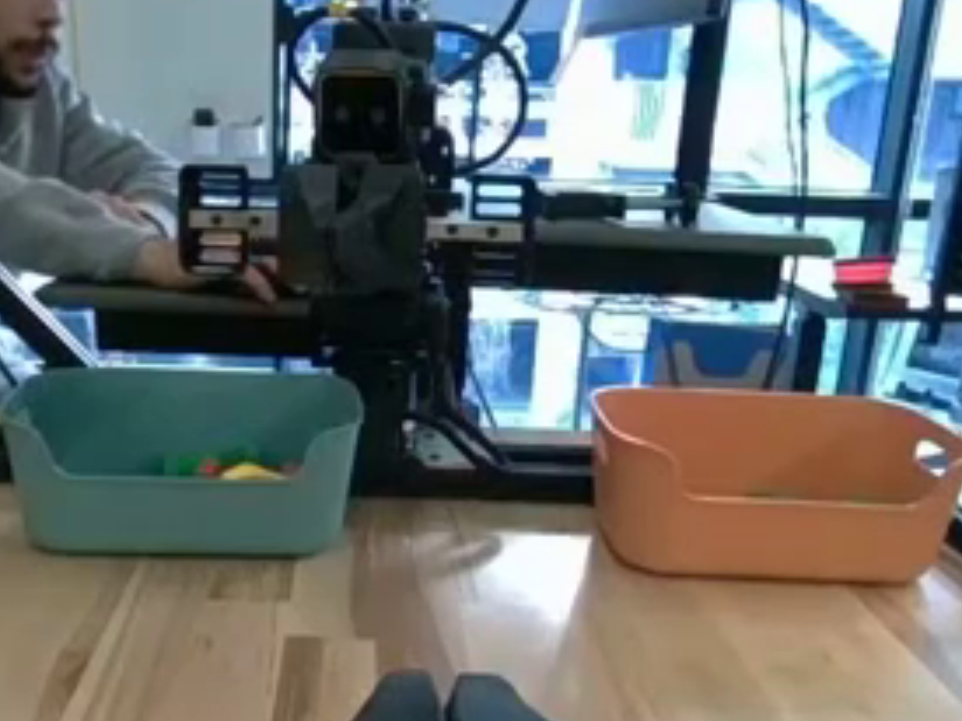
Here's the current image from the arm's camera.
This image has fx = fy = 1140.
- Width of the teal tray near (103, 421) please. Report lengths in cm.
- Roughly 18.4 cm.
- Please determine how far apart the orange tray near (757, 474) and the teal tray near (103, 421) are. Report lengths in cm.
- That's roughly 42.3 cm.
